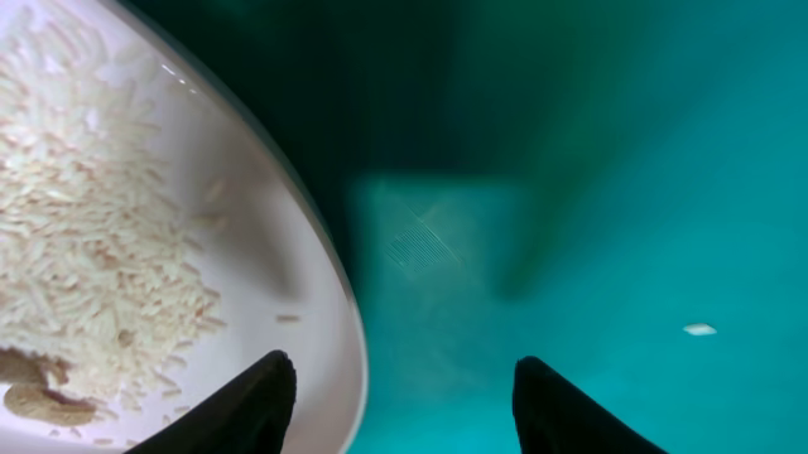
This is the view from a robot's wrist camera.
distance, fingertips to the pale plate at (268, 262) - 4 cm
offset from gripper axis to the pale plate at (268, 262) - left by 3 cm, then up by 2 cm
